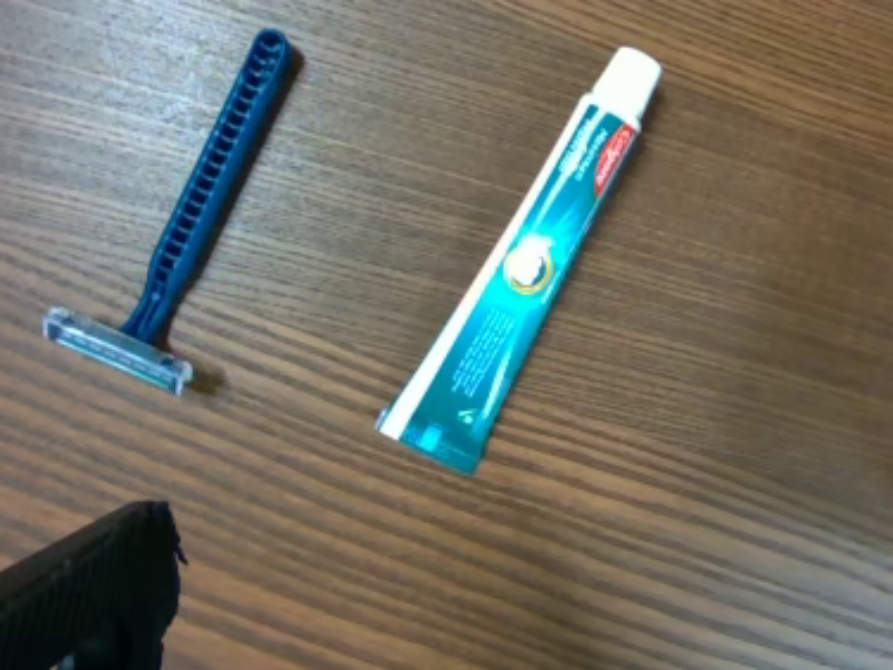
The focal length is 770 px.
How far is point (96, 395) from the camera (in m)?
0.24
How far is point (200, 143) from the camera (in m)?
0.24
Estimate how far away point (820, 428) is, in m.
0.27
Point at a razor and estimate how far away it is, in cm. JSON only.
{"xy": [127, 348], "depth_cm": 22.5}
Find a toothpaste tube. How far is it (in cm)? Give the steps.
Pixel: (438, 419)
Edge pixels: (423, 449), (655, 62)
Size in pixels = √((655 - 423)² + (449 - 62)²) = 451 px
Actual size ≈ 14.3 cm
Depth = focal length × actual size / size in pixels = 770 × 14.3 / 451 = 24.4 cm
